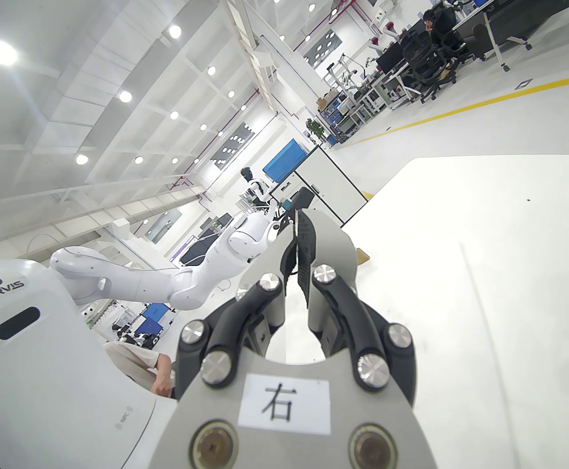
| camera depth of the white sticker seen at (273, 403) | 5.1 centimeters. |
| the white sticker seen at (273, 403) longest visible dimension | 2.2 centimeters. |
